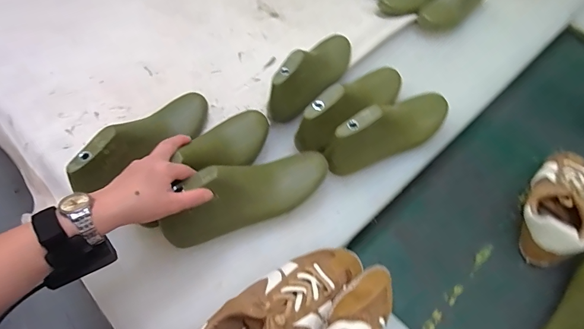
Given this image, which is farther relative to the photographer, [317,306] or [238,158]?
[238,158]

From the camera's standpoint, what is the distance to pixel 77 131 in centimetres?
61.2

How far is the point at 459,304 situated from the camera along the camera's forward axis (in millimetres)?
505

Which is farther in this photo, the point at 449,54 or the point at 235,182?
the point at 449,54

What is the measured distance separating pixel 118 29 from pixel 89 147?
19.74 inches

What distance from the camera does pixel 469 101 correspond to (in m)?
0.903

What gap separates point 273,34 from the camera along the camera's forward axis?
30.27 inches

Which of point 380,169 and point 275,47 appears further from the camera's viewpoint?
point 275,47

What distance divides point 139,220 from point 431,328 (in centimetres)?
38.7

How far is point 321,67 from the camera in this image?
616 millimetres

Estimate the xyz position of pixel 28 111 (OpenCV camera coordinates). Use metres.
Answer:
(-0.437, -0.088, 0.618)

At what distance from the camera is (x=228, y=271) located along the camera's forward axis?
0.481 metres

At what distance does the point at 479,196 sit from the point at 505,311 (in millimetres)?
182

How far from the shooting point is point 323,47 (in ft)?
2.327

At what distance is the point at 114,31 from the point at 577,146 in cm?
98.5

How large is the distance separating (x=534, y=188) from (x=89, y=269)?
24.31 inches

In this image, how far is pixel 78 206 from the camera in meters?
0.369

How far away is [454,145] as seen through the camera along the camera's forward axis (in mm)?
671

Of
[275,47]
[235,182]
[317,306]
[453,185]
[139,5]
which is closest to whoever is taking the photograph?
[317,306]

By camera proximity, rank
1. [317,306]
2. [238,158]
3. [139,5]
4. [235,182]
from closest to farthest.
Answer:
[317,306] < [235,182] < [238,158] < [139,5]

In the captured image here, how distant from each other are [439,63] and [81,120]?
74.7cm

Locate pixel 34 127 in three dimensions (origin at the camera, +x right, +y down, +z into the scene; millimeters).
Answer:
(-418, -60, 605)

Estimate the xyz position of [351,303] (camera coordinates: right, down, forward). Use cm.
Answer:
(6.0, 14.2, 37.9)
